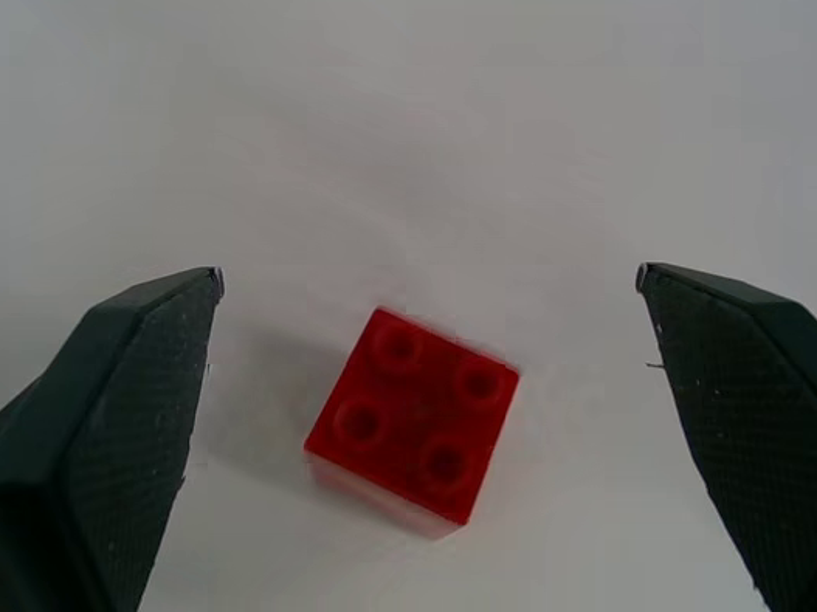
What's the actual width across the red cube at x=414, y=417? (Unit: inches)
1.3 inches
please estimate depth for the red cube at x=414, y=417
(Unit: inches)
4.5 inches
